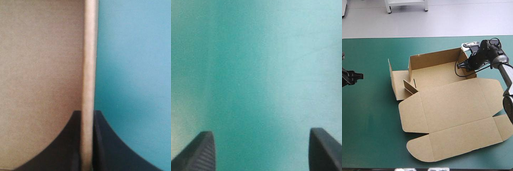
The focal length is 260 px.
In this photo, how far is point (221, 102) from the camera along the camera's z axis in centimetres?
29.2

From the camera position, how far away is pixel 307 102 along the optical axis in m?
0.293

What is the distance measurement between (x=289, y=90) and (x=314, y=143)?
0.188 m

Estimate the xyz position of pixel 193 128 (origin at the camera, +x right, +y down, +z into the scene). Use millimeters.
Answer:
(-70, 47, 289)

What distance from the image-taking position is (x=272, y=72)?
0.973 ft

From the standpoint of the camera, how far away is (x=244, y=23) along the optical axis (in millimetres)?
304

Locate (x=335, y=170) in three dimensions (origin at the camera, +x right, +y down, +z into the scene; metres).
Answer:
(0.025, 0.027, 0.083)

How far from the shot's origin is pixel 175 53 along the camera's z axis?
0.981 feet

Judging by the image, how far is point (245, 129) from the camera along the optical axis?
28.9 cm

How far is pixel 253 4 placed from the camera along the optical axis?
307 millimetres

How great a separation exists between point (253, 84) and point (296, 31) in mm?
81

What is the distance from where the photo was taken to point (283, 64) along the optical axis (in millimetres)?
298

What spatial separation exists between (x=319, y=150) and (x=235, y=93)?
0.656 ft

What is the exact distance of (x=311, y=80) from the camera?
29.6 cm

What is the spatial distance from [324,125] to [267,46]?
0.110 m

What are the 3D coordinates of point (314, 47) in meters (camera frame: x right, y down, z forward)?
(0.068, -0.044, 0.300)

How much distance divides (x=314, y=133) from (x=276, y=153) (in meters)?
0.185

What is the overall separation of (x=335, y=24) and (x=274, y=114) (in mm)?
129
